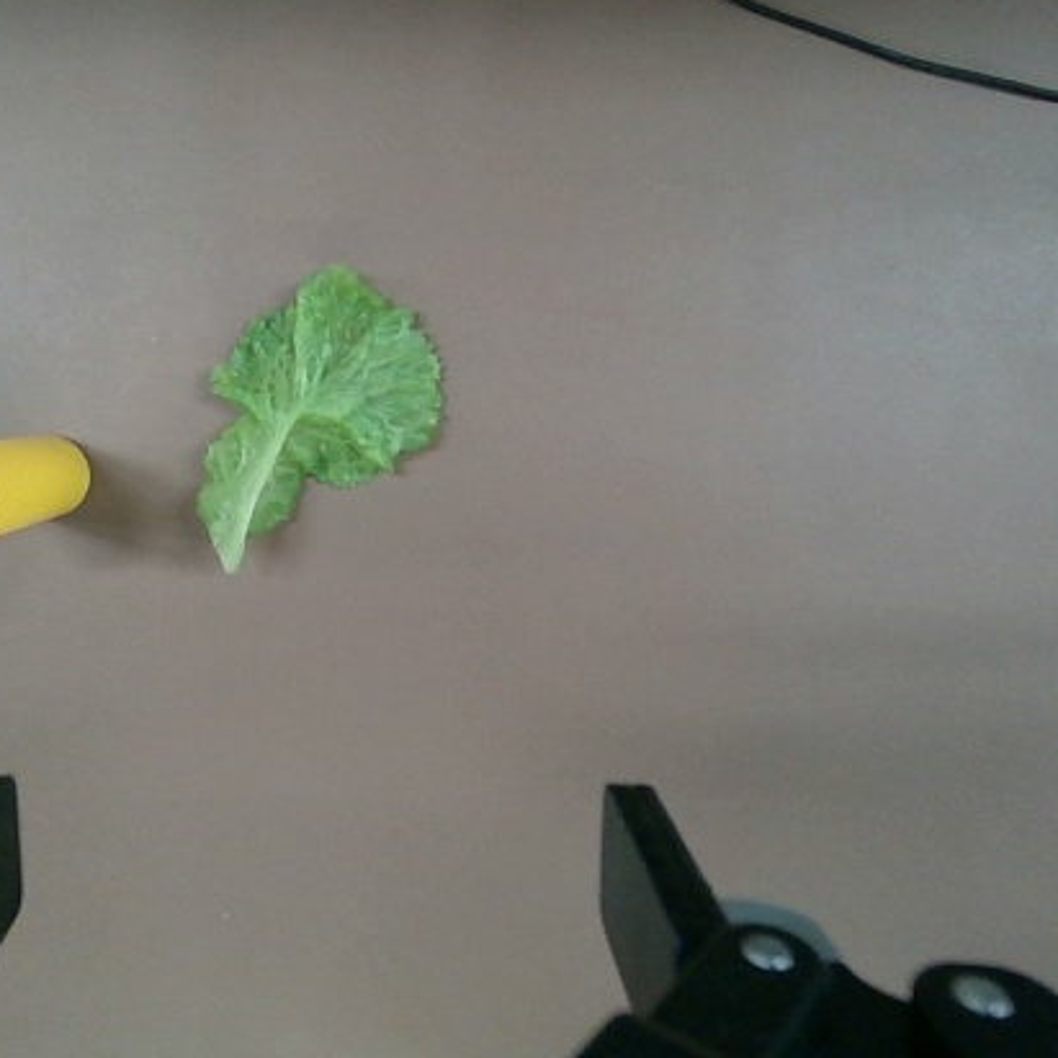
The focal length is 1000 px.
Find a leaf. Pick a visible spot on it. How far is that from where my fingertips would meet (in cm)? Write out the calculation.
Where the fingertips would meet: pixel (319, 807), depth: about 16.4 cm
Leaf: pixel (330, 377), depth: about 55.0 cm
Forward = object depth - fingertip depth = 55.0 - 16.4 = 38.6 cm
Right of the fingertips: about -1.9 cm
Down from the fingertips: about -9.7 cm
Straight-line distance = sqrt(forward^2 + right^2 + down^2) = sqrt(38.6^2 + (-1.9)^2 + (-9.7)^2) = 39.8 cm
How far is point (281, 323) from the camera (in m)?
0.562
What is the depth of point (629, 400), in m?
0.559
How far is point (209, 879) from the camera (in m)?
0.580
